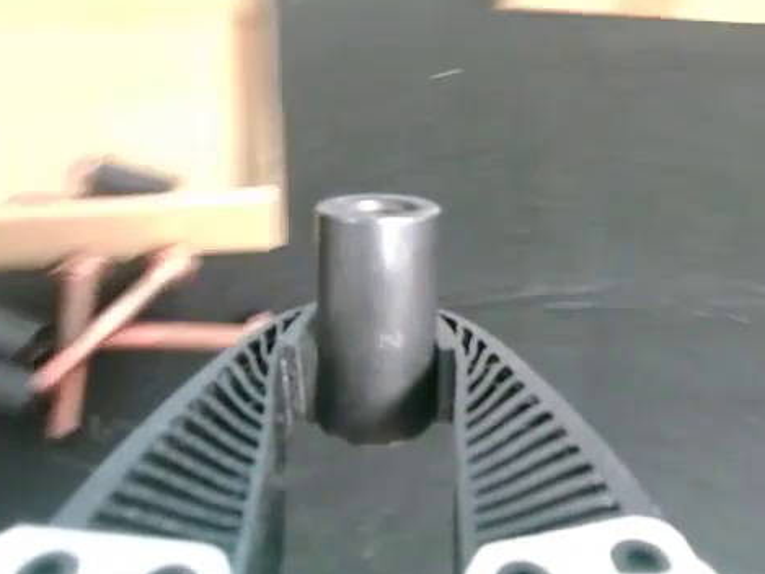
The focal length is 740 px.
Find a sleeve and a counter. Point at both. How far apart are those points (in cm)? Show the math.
Sleeve: at (379, 256), depth ~ 11.6 cm
Counter: at (694, 186), depth ~ 37.8 cm
Difference across the image ~ 15.6 cm
Depth difference = 37.8 - 11.6 = 26.2 cm
Total distance = sqrt(difference across the image**2 + depth difference**2) = sqrt(15.6**2 + 26.2**2) = 30.5 cm
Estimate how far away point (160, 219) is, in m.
0.31
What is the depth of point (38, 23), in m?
0.40
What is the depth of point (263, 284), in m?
0.33
